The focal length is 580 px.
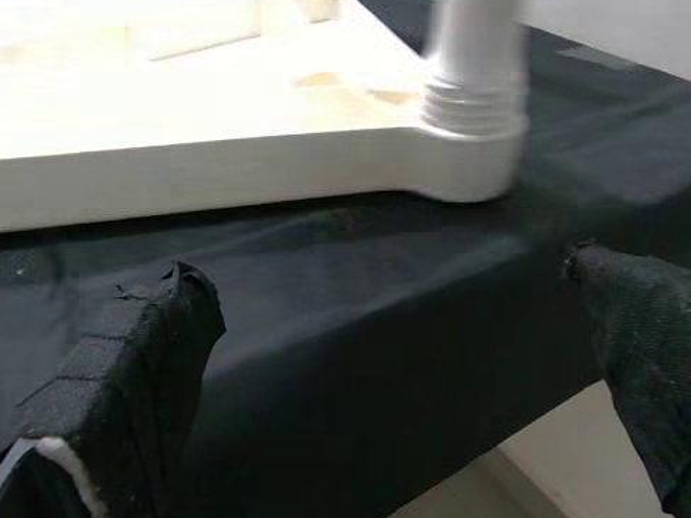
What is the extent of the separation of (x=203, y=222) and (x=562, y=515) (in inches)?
30.35

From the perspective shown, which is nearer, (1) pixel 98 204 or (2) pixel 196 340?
(2) pixel 196 340

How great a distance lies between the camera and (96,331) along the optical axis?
0.077 meters

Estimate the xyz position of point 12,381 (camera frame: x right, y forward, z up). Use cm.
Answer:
(-11.0, 19.0, -4.0)

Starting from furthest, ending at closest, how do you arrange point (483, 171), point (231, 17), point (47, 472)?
point (231, 17), point (483, 171), point (47, 472)

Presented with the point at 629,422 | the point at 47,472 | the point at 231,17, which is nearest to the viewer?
the point at 47,472

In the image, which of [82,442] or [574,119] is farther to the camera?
[574,119]

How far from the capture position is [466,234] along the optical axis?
260mm

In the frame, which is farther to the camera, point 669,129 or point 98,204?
point 669,129

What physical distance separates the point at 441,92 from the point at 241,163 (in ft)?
0.323

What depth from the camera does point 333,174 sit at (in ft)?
0.875

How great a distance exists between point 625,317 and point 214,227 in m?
0.201

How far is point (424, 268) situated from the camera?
24.2 cm

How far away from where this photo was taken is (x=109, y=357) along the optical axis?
72mm

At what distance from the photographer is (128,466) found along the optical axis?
2.83 inches

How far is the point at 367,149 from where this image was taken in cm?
26.3

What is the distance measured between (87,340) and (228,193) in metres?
0.188

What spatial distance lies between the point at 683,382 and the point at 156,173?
0.718 feet

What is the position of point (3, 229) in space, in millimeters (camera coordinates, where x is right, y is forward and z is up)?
(-147, 244, 13)

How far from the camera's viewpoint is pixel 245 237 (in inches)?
9.95

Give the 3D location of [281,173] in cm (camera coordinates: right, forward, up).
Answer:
(-3.0, 25.9, 3.9)

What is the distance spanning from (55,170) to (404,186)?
0.511ft

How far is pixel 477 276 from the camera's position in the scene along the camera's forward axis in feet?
0.783
